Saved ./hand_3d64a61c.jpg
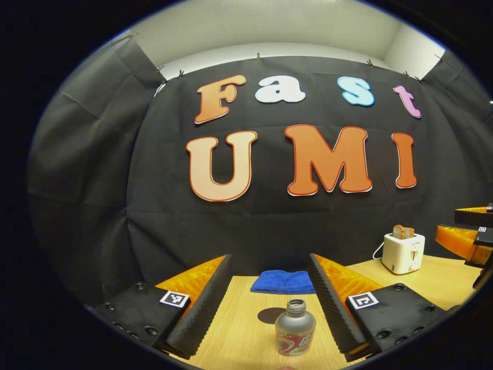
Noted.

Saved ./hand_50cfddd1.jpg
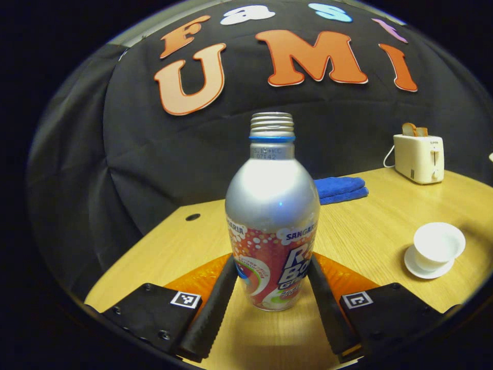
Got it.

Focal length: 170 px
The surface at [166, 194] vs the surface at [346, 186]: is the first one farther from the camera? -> yes
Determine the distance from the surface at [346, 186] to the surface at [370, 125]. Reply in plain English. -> The Euclidean distance from the surface at [346, 186] to the surface at [370, 125] measures 11.4 inches.
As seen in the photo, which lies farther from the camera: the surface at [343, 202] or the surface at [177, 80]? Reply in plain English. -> Of the pair the surface at [343, 202] and the surface at [177, 80], the one farther out is the surface at [177, 80].
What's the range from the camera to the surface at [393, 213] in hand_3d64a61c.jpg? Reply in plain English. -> The camera's distance to the surface at [393, 213] in hand_3d64a61c.jpg comes out to 18.0 inches.
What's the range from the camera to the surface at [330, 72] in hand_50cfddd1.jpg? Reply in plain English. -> Seen from the camera, the surface at [330, 72] in hand_50cfddd1.jpg lies at a depth of 13.5 inches.
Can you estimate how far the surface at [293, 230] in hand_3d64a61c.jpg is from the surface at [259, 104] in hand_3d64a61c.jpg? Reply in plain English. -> Going straight from the surface at [259, 104] in hand_3d64a61c.jpg to the surface at [293, 230] in hand_3d64a61c.jpg covers 22.3 inches.
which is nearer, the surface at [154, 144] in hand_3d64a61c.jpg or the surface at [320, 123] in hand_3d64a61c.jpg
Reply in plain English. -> From the camera's viewpoint, the closer of the surface at [154, 144] in hand_3d64a61c.jpg and the surface at [320, 123] in hand_3d64a61c.jpg is the surface at [320, 123] in hand_3d64a61c.jpg.
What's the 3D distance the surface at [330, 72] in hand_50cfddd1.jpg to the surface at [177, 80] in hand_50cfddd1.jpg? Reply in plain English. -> Between the surface at [330, 72] in hand_50cfddd1.jpg and the surface at [177, 80] in hand_50cfddd1.jpg, the distance is 18.9 inches.
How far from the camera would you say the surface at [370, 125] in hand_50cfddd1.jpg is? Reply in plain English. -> The distance between the lens and the surface at [370, 125] in hand_50cfddd1.jpg is 15.8 inches.
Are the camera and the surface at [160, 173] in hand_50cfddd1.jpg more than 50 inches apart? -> no
